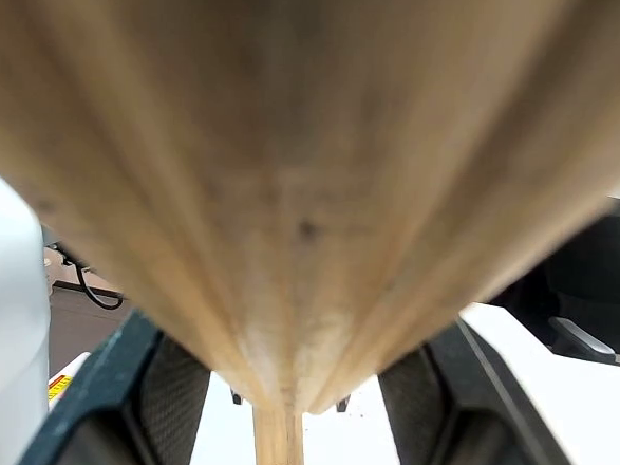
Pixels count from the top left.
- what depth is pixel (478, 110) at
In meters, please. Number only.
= 0.050
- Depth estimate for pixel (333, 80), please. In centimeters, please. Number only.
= 4.7
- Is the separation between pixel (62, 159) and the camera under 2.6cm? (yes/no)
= No
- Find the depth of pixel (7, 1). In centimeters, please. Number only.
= 5.3
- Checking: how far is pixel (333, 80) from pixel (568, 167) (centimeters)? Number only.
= 4.2
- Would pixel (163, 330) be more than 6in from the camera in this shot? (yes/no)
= No
